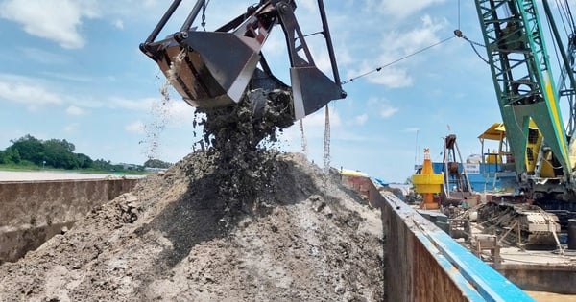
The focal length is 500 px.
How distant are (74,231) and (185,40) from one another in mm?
2449

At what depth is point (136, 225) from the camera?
535 cm

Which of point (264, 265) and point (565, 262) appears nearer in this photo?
point (264, 265)

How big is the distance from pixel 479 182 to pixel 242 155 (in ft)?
94.5

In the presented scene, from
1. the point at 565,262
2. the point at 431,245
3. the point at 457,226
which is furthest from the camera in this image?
the point at 457,226

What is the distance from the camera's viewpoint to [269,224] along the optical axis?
5059 mm

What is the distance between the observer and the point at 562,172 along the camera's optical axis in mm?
13344

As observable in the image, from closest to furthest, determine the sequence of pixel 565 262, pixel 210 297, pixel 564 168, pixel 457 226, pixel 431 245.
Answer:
pixel 431 245 → pixel 210 297 → pixel 565 262 → pixel 457 226 → pixel 564 168

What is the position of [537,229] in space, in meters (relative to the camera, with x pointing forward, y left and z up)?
(10.02, -4.97, -1.57)

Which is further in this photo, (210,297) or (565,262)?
(565,262)

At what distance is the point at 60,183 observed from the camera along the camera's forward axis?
566cm

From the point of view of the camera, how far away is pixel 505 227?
1110 centimetres

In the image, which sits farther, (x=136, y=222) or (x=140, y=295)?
(x=136, y=222)

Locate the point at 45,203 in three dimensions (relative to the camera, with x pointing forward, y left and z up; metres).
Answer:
(5.41, 2.61, -0.57)

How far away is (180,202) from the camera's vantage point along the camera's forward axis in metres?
5.52

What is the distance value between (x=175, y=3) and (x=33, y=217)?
2.65m

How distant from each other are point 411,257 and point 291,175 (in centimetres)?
263

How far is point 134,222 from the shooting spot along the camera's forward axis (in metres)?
5.52

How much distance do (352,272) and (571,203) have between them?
10.6 meters

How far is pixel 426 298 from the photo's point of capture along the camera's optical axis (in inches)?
115

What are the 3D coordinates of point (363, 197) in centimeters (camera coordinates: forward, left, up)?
(796, -119, -75)

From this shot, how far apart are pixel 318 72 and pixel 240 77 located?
41.4 inches

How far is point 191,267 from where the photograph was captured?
4.44m
